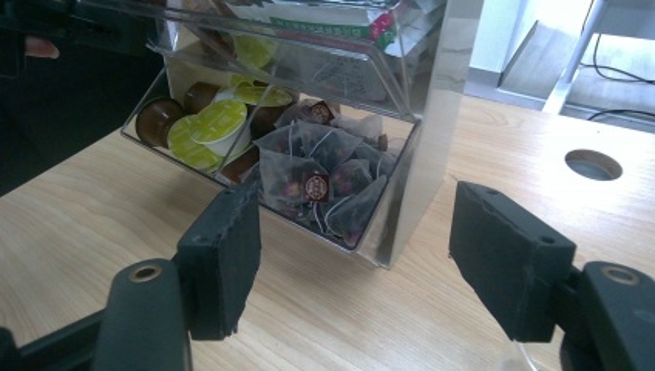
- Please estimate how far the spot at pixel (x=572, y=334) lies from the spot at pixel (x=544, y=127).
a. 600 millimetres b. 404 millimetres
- b
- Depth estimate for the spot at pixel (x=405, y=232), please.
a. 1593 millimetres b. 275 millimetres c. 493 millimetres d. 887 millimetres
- b
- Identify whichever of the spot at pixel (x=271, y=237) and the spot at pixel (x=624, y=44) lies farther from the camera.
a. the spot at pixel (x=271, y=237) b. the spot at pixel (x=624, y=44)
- b
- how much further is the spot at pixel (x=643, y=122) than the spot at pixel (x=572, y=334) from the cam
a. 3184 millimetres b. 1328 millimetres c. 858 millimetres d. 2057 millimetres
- b
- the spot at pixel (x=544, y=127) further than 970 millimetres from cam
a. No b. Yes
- a
